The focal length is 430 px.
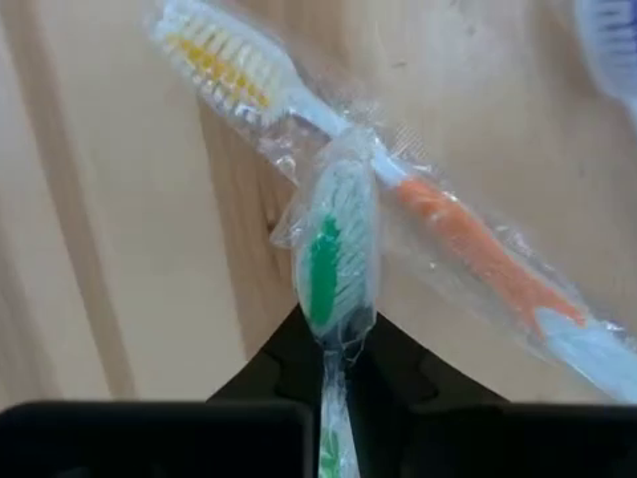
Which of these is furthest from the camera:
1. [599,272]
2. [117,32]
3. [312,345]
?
[599,272]

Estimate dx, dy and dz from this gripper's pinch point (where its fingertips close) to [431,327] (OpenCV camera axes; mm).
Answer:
(28, 6, 14)

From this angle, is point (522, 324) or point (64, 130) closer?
point (64, 130)

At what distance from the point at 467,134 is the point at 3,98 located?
0.377ft

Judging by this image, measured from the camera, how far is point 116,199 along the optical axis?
11.0 cm

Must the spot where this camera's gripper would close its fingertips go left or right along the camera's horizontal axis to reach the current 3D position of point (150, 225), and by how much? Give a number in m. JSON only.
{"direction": "left", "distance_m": 0.048}

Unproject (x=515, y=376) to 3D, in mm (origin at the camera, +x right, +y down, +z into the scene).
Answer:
(57, 40, 129)

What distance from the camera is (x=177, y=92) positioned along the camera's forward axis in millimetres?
102

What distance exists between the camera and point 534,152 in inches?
4.30

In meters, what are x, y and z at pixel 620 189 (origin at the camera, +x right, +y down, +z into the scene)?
(0.075, -0.012, 0.112)

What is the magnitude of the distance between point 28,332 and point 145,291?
0.04 meters

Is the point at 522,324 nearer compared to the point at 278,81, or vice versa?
the point at 278,81

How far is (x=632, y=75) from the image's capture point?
10.2 centimetres

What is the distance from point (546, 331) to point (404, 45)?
8.7cm

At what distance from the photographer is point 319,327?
85 millimetres

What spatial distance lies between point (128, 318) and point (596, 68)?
135 millimetres

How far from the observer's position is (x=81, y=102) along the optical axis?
0.335 feet

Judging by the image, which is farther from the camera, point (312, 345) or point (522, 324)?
point (522, 324)

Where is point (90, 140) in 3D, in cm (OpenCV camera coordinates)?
(-5.8, -2.5, 10.5)

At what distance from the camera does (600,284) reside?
121 mm

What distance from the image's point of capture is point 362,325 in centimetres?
8.7

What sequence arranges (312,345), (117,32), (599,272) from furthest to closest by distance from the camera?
(599,272), (117,32), (312,345)

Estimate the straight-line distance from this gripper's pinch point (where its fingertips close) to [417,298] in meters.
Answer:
0.03

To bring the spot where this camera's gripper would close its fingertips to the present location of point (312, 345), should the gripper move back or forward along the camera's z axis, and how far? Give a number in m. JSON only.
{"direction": "back", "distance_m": 0.033}

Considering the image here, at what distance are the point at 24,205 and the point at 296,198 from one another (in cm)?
7.3

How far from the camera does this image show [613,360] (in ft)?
0.42

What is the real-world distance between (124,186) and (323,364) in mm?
71
